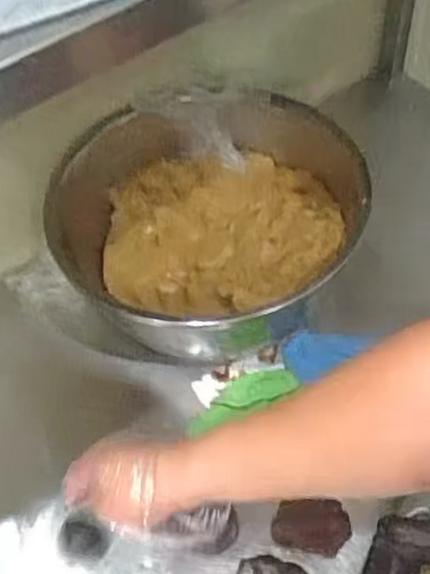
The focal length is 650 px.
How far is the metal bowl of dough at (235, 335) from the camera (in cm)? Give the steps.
Edge pixels: (42, 220), (368, 220)
Physical size ≈ 38.0 cm
Size in the image = 368 - 42 = 326 px
Depth = focal length · physical size / size in the image = 650 · 38.0 / 326 = 75.8 cm
